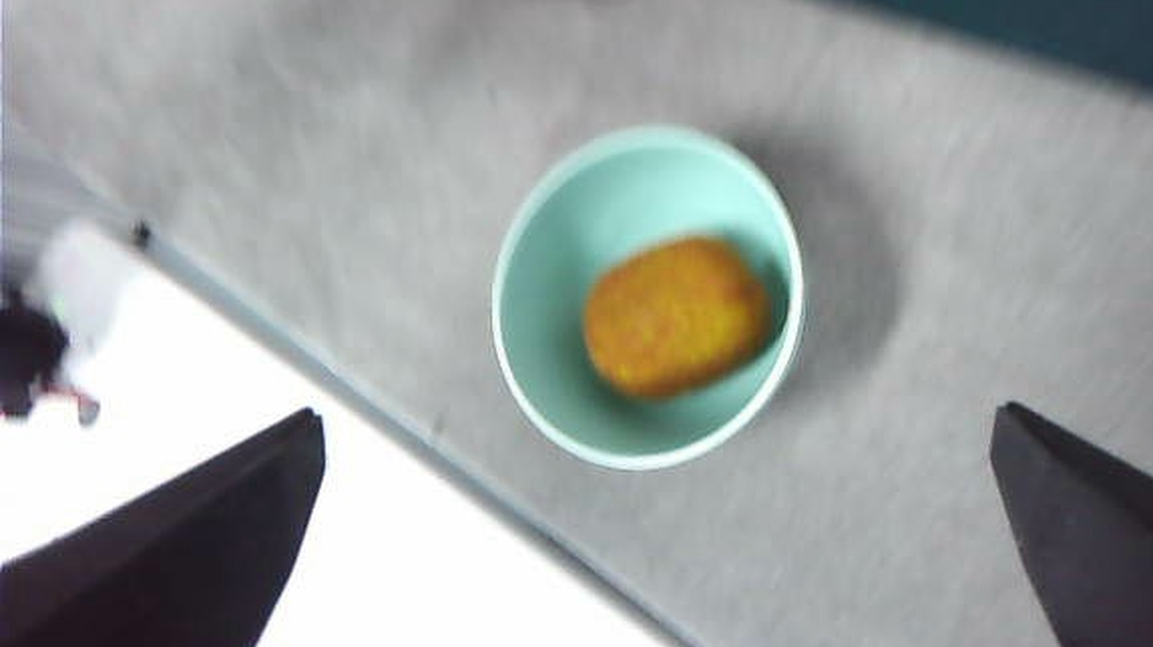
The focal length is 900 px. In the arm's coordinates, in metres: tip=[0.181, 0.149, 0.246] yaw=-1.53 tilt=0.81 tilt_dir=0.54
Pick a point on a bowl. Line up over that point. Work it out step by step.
Bowl: at (603, 209)
Spot straight below the gripper: (946, 488)
Gap right in the image: about -0.116 m
Gap up in the image: about 0.106 m
Image right, in the arm's axes = (cos(yaw), sin(yaw)) = (cos(-1.53), sin(-1.53)) = (0.041, -0.999)
Image up, in the arm's axes = (-sin(yaw), cos(yaw)) = (0.999, 0.041)
Move = gap right * image right + gap up * image up = -0.116 * (0.041, -0.999) + 0.106 * (0.999, 0.041) = (0.101, 0.120) m
Target = tip + move = (0.181, 0.149) + (0.101, 0.120) = (0.282, 0.269) m
Distance to move = sqrt(0.101^2 + 0.120^2) = 0.157 m
Lined up to begin with (within 0.02 m)? 0.157 >= 0.02, so no
